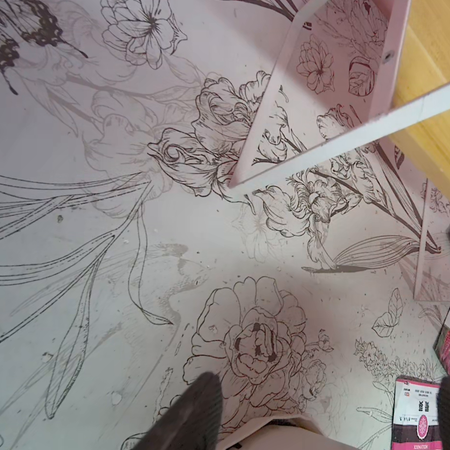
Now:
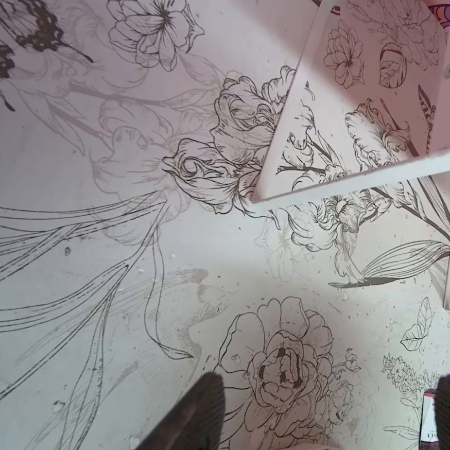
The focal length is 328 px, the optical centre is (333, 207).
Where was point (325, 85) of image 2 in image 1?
[298, 90]
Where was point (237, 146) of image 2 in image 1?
[216, 137]
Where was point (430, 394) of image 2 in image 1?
[402, 380]
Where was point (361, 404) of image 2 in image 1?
[334, 383]
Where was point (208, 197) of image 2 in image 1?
[189, 181]
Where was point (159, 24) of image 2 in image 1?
[147, 29]
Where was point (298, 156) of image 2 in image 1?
[273, 150]
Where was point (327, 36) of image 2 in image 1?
[299, 47]
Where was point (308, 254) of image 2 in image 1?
[282, 239]
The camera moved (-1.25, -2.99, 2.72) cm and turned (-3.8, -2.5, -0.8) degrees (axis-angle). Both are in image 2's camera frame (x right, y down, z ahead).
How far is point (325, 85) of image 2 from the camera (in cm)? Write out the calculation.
Match in image 1: (298, 90)
Lens distortion: small, but non-square pixels can throw off triangulation
Depth by eye ≈ 30.4 cm
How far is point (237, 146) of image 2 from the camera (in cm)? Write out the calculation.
Match in image 1: (216, 137)
Lens distortion: small, but non-square pixels can throw off triangulation
Depth by eye ≈ 23.9 cm
